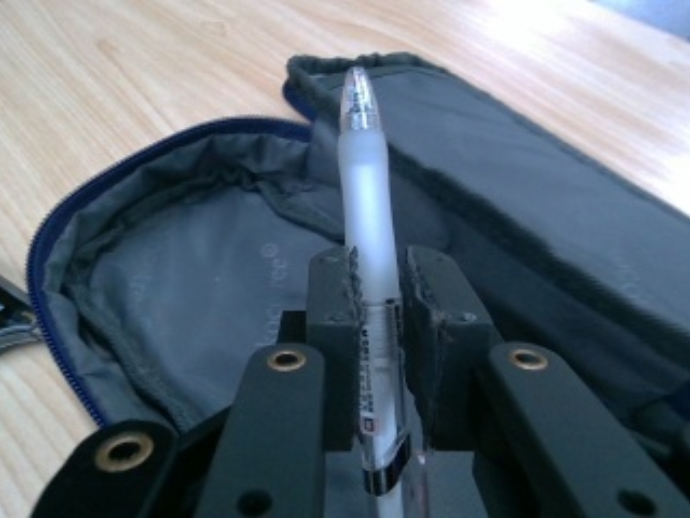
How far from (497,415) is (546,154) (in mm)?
160

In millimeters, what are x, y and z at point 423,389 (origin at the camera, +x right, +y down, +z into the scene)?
(13, 22, 80)

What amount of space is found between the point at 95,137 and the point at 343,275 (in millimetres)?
205

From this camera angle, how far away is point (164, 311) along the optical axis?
0.164 metres

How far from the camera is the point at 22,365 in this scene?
0.565 ft

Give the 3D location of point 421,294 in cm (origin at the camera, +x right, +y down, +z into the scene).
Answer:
(1.4, 0.6, 8.3)

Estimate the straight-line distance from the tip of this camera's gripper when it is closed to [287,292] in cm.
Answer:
7.2

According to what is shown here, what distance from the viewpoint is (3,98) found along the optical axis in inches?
9.91

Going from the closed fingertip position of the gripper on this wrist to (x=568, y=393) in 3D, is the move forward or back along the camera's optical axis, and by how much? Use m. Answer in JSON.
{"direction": "back", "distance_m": 0.050}

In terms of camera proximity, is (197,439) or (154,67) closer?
(197,439)

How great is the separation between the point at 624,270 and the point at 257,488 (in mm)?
134

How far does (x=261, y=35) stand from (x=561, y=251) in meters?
0.227

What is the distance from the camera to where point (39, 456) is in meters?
0.155

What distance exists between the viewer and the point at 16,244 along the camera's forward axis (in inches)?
7.90

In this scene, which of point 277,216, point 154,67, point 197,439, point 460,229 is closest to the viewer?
point 197,439

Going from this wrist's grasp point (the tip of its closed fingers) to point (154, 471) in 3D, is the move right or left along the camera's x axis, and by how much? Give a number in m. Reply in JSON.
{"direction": "left", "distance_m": 0.029}

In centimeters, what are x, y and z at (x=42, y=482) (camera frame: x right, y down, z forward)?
(-9.9, 7.3, 15.1)

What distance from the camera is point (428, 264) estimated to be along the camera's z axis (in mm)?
91

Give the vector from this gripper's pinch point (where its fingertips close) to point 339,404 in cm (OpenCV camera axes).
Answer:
(-0.8, 1.7, -3.7)

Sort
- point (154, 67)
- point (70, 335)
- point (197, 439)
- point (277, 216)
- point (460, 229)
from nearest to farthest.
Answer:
point (197, 439)
point (70, 335)
point (460, 229)
point (277, 216)
point (154, 67)

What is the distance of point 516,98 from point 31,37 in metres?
0.289

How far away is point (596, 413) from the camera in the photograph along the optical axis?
0.192ft

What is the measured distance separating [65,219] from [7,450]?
0.266ft

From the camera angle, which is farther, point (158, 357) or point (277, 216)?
point (277, 216)

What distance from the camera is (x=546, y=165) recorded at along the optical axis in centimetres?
18.9

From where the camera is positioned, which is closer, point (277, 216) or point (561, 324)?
point (561, 324)

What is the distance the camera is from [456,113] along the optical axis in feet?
0.671
